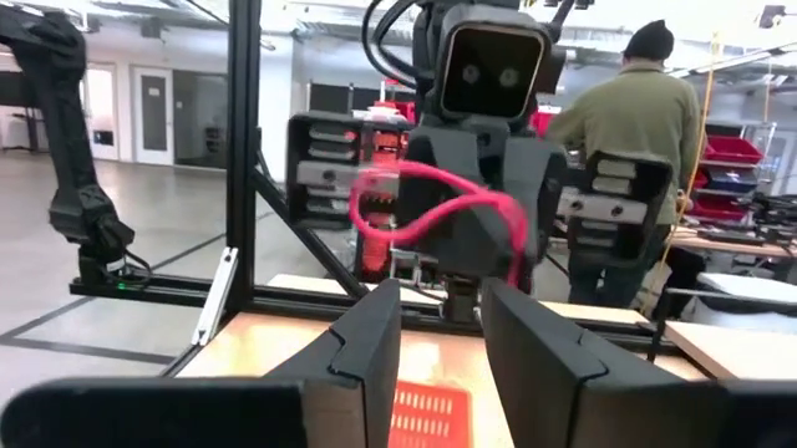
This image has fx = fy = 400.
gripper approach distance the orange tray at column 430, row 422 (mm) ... 219
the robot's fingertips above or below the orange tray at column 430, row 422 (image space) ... above
